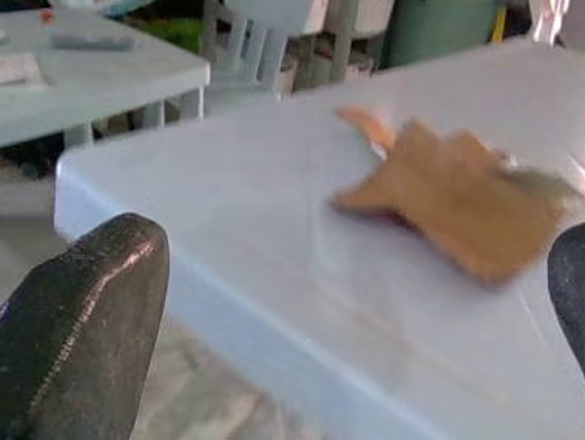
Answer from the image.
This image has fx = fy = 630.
Need depth of the point at (176, 173) from the camera. Use mm. About 368 mm
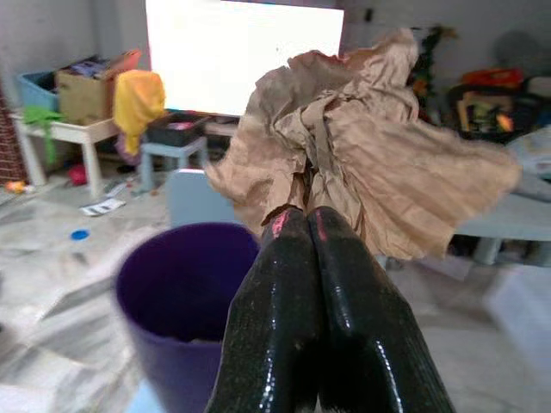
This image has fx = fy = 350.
Need depth of the point at (313, 194) from the camera. Use mm. About 135 mm
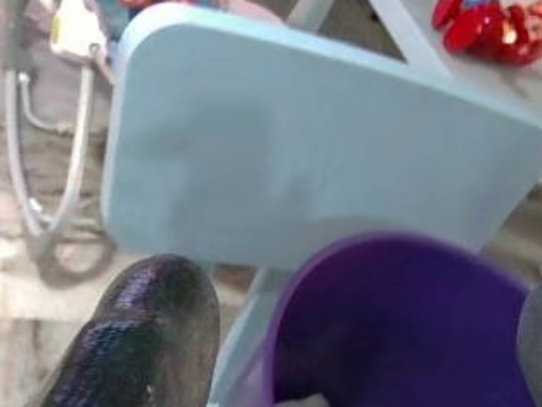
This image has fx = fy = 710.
Need depth of the point at (134, 120) from the camera. Use mm. About 466 mm
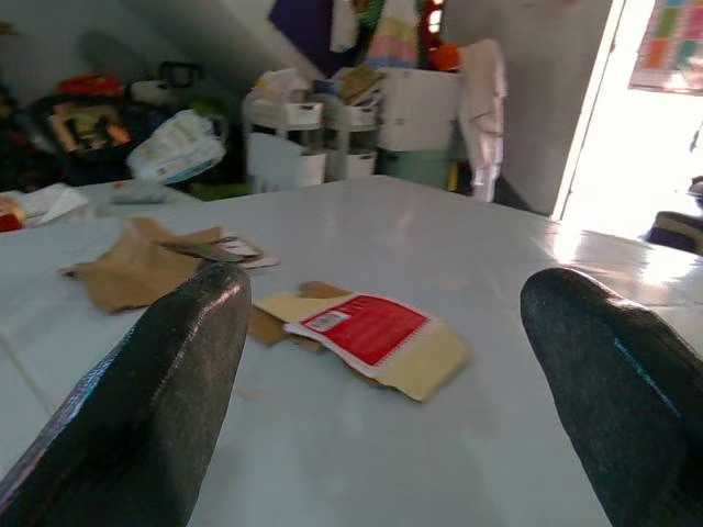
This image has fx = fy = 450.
Need depth of the point at (618, 335) from the camera. Use mm. About 71 mm
